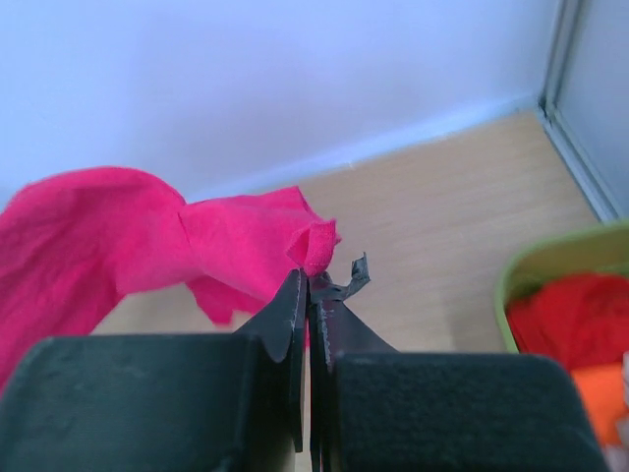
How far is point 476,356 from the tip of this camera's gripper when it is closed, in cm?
11.7

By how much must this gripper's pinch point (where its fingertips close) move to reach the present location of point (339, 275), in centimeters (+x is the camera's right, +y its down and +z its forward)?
(4.1, 4.7, 47.4)

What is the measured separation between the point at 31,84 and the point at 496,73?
2.454ft

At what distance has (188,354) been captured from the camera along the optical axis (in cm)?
3.4

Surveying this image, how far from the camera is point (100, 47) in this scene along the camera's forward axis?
1.786 feet

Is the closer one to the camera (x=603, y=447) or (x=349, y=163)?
(x=603, y=447)

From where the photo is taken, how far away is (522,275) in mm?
418

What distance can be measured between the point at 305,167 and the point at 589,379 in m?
0.559

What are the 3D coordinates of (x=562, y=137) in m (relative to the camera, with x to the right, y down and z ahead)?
(0.411, -0.164, 0.635)

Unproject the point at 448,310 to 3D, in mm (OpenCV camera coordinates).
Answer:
(188, 106, 545)

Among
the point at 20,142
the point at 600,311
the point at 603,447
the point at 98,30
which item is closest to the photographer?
the point at 603,447

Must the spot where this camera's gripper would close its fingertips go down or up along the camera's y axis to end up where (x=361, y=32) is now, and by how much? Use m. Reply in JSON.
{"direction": "up", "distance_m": 0.320}

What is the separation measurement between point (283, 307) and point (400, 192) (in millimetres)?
587

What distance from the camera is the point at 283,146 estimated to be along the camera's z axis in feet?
2.444

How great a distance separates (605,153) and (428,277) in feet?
1.101

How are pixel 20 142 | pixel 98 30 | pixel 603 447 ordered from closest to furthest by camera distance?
1. pixel 603 447
2. pixel 98 30
3. pixel 20 142

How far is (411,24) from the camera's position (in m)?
0.565

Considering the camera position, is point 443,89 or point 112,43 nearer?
point 112,43

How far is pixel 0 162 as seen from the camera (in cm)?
70.4

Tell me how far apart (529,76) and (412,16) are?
10.29 inches

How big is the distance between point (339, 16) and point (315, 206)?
1.005 ft

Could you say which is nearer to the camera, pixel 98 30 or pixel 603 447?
pixel 603 447

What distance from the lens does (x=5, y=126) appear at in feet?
2.095

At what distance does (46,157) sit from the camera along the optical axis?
0.706 m

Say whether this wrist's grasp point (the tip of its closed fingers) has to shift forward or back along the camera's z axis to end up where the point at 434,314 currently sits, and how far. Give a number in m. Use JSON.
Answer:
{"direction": "forward", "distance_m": 0.398}

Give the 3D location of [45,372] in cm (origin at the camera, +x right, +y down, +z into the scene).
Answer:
(-2.3, 1.2, 3.2)

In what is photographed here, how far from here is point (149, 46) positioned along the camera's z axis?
1.807 feet
